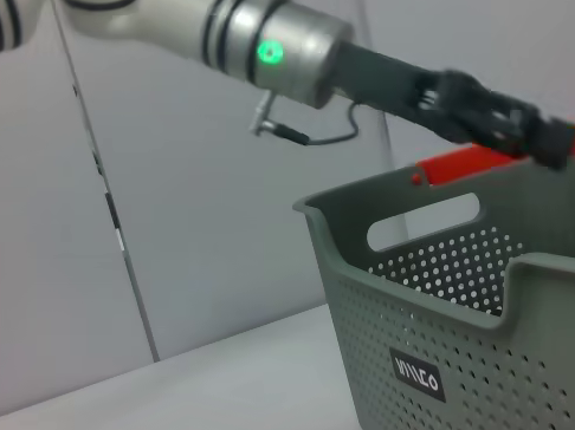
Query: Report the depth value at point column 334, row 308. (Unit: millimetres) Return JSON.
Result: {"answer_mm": 551}
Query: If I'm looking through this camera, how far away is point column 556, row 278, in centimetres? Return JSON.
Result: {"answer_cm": 29.4}
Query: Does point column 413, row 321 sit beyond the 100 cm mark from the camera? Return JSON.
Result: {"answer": false}
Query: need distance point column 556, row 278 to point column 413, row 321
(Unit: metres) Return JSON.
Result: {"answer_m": 0.135}
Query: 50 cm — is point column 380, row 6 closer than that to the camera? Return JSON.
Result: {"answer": false}
